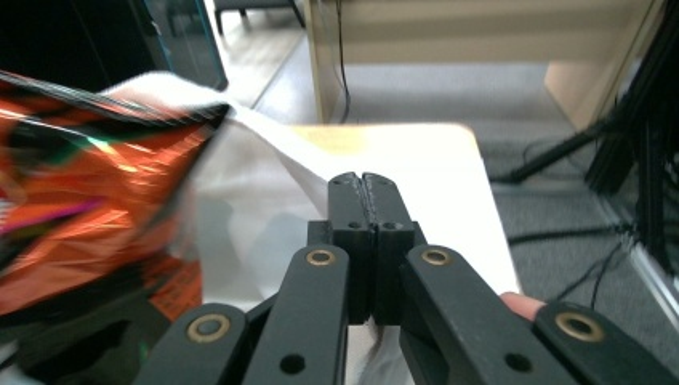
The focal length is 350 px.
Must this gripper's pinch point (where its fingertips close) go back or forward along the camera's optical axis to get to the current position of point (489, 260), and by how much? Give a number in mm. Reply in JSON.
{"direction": "forward", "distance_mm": 133}

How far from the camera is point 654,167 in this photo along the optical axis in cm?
103.9

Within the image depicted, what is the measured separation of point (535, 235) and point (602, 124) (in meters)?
0.416

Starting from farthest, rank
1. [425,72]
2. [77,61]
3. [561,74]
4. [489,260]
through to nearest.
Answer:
[425,72]
[561,74]
[77,61]
[489,260]

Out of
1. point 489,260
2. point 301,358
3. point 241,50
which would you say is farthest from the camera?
point 241,50

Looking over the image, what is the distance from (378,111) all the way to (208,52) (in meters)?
0.962

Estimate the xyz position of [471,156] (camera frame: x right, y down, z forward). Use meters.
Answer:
(0.135, -0.036, 0.353)

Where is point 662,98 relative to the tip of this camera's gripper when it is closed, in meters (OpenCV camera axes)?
(0.911, -0.272, 0.872)

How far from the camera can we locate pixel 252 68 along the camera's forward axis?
8.083 ft

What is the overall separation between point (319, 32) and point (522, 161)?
987 mm

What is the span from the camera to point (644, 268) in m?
1.025

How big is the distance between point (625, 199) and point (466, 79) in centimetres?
110.8

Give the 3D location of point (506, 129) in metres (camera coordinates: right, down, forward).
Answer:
(0.791, -0.295, 1.632)

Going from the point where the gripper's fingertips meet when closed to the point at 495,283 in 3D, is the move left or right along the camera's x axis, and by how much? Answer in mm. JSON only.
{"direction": "right", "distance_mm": 96}

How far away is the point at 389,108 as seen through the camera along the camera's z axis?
1873 millimetres

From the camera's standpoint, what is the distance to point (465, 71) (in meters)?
2.136

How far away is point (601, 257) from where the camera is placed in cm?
107.8

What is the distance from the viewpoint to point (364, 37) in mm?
1370

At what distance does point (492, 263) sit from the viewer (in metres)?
0.242

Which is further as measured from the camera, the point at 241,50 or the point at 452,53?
the point at 241,50

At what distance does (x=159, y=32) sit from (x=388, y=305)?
1659 millimetres

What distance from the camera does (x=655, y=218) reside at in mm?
1031

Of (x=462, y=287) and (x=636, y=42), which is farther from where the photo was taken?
(x=636, y=42)

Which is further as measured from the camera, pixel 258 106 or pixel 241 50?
pixel 241 50

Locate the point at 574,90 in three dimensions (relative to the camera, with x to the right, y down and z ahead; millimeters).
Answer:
(1104, -475, 1620)

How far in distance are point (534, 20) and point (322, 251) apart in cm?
153.3

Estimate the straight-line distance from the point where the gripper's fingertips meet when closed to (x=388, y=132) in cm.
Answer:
31.2
